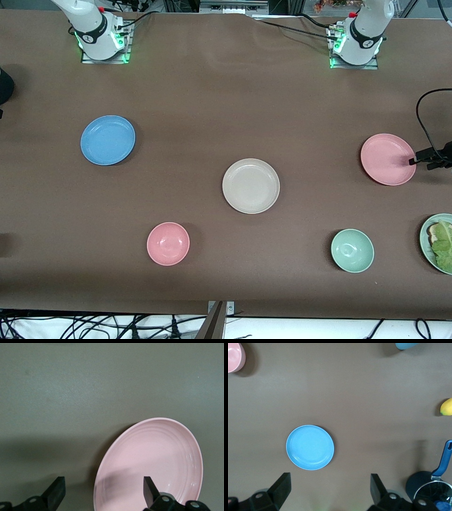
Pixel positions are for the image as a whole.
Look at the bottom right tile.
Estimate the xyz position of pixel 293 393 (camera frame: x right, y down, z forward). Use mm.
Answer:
(-187, -134, 531)

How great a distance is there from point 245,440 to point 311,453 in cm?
29.0

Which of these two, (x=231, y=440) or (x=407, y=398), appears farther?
(x=231, y=440)

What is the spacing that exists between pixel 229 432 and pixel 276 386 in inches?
11.34

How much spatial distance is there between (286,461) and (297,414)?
216mm

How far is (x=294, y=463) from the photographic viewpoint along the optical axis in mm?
579

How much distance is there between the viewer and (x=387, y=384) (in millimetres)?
522

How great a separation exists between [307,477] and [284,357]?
504mm

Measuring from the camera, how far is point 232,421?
1.828 ft

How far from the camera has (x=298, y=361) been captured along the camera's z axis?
1.656ft

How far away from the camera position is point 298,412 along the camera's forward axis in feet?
1.796

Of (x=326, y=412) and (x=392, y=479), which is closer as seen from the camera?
(x=326, y=412)

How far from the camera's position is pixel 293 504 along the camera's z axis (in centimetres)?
64.7

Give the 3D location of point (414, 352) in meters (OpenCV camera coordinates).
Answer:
(0.273, -0.279, 0.496)

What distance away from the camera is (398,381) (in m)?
0.518

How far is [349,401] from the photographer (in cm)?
53.7

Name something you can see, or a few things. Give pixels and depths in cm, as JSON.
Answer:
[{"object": "blue plate", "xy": [309, 447], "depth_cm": 57.8}]

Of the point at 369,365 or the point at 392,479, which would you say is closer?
the point at 369,365
